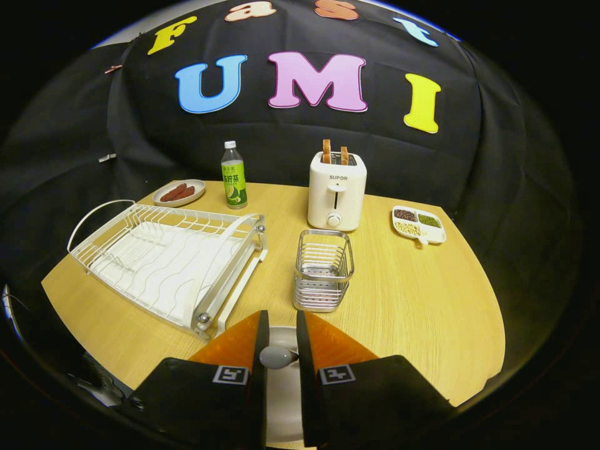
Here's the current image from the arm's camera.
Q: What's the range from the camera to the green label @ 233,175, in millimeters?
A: 489 millimeters.
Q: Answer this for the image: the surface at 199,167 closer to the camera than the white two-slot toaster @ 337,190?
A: No.
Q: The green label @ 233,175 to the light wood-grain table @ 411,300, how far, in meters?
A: 0.504 meters.
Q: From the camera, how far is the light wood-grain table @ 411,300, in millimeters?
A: 293 millimeters.
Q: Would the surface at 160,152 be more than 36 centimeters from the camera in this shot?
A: Yes.
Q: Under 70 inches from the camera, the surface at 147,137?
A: Yes.
